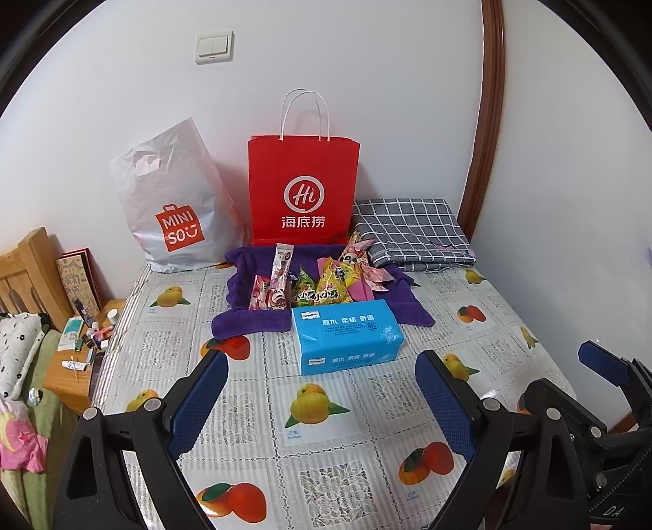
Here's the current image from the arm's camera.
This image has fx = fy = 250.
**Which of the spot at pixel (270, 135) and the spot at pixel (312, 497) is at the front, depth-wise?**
the spot at pixel (312, 497)

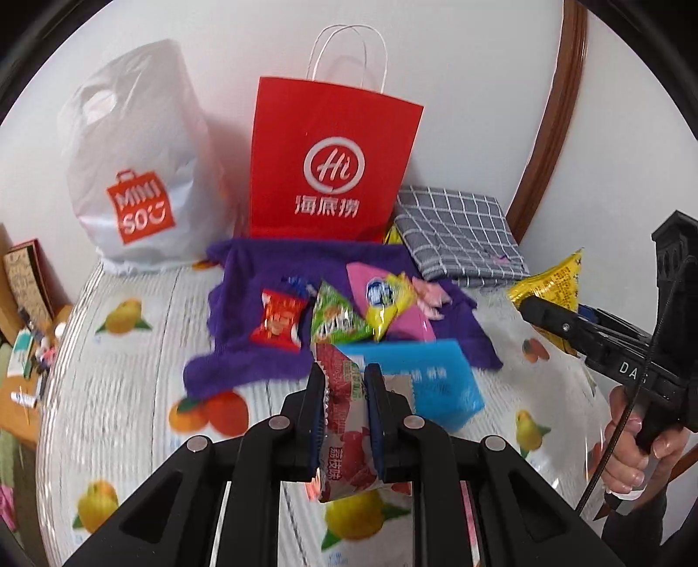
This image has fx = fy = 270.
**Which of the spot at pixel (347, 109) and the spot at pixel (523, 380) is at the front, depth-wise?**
the spot at pixel (347, 109)

